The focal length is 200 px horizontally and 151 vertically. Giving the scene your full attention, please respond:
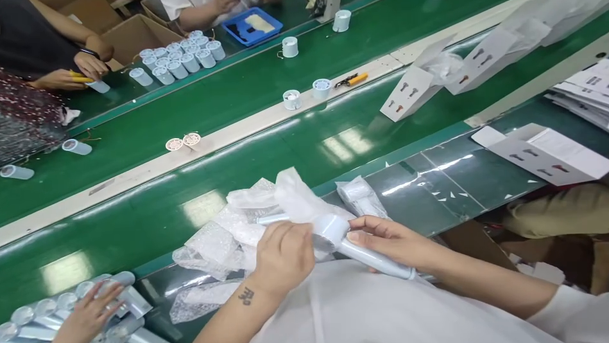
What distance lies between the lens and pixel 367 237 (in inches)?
11.00

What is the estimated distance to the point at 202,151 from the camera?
0.62m

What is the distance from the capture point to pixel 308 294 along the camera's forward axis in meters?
0.27

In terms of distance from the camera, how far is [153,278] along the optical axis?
51.6cm

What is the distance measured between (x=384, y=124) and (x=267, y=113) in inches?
14.84

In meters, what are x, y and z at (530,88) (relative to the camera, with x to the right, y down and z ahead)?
(0.484, -0.233, 0.544)

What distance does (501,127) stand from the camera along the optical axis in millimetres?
681

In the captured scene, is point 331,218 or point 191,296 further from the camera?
point 191,296

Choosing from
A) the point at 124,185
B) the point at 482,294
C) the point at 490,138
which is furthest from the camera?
the point at 490,138

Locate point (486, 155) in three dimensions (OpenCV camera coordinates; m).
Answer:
(0.501, -0.054, 0.657)

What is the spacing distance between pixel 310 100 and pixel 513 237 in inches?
64.65

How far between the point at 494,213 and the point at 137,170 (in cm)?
138.0

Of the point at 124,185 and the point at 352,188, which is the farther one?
the point at 124,185

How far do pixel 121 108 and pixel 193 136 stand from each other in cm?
38.7

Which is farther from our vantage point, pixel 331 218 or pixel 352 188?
pixel 352 188

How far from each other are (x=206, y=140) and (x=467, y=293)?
73.6 centimetres

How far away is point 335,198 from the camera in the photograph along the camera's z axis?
571mm

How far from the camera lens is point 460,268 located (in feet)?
0.83

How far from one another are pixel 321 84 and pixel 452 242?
4.117ft

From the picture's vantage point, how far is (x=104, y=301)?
0.37m

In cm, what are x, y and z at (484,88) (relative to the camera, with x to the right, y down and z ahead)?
(56.2, -34.1, 77.4)

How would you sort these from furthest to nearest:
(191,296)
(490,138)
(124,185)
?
(490,138), (124,185), (191,296)

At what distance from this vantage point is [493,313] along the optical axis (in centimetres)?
19.2
